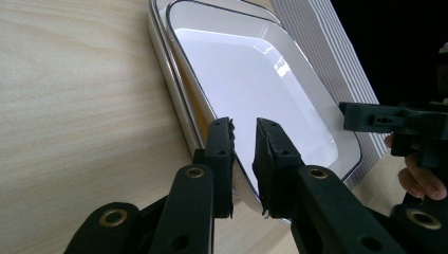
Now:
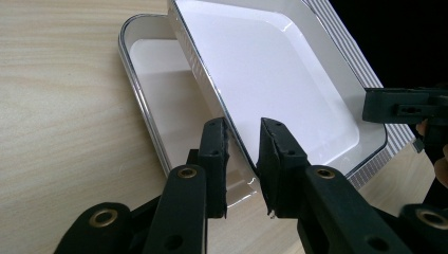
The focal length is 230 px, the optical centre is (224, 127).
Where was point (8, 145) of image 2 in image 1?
[23, 106]
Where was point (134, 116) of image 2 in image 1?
[159, 90]
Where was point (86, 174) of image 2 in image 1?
[109, 147]
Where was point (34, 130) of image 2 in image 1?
[52, 92]
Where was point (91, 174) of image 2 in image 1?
[115, 148]
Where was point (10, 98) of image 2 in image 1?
[23, 51]
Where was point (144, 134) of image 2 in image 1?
[168, 111]
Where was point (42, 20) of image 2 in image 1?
out of view
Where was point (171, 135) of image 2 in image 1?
hidden
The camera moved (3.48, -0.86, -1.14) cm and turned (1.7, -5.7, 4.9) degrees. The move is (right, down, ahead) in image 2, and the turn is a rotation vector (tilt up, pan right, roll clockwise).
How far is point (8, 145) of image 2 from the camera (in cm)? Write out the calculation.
Match in image 1: (23, 106)
Lens distortion: small
With the camera's turn undone = (23, 106) rotated by (-1.7, 5.7, -4.9) degrees = (60, 129)
Disparity in x = 60 − 8 = 52 px
Pixels from centre = 60 − 224 = -164 px
Depth = (focal length × move right − pixels from centre × move ahead) / disparity = (230 × 3.48 − (-164) × (-1.14)) / 52 = (800.4 − 186.96) / 52 = 613.44 / 52 = 11.8 cm
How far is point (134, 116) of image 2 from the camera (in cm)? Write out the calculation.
Match in image 1: (159, 90)
Lens distortion: small
With the camera's turn undone = (159, 90) rotated by (-1.7, 5.7, -4.9) degrees = (181, 102)
Disparity in x = 181 − 134 = 47 px
Pixels from centre = 181 − 224 = -43 px
Depth = (focal length × move right − pixels from centre × move ahead) / disparity = (230 × 3.48 − (-43) × (-1.14)) / 47 = (800.4 − 49.02) / 47 = 751.38 / 47 = 16.0 cm
